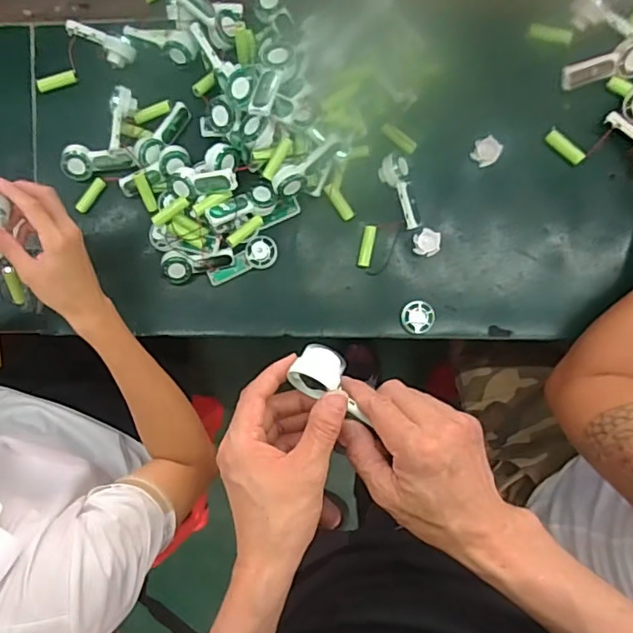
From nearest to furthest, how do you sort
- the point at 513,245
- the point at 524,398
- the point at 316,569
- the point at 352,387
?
the point at 352,387 → the point at 316,569 → the point at 513,245 → the point at 524,398

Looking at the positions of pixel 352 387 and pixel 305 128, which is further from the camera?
pixel 305 128

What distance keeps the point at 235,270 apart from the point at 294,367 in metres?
0.329

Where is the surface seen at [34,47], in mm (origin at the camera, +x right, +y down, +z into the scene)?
(-376, -351, 733)

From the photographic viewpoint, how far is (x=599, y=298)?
77.5cm

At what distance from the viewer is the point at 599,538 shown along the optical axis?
730mm

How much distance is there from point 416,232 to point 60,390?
0.553 m

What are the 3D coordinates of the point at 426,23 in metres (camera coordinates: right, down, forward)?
(0.116, -0.329, 0.718)

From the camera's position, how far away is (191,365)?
91.5cm

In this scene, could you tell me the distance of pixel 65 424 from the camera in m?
0.773

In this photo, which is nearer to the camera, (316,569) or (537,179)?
(316,569)

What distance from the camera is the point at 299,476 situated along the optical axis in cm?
37.2

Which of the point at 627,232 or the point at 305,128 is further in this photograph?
the point at 627,232

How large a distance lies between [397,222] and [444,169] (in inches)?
3.31

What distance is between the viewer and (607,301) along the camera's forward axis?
77.4 centimetres

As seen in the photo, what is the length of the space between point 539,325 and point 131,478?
54.4 centimetres

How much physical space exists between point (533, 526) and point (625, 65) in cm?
58.6

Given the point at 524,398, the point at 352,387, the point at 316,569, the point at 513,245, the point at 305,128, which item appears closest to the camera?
the point at 352,387

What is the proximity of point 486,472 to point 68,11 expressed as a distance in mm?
753

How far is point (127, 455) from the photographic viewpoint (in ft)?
2.584

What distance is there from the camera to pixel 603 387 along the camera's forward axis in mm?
675

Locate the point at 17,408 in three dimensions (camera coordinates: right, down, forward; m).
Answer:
(-0.455, 0.139, 0.770)

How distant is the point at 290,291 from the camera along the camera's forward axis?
757 mm
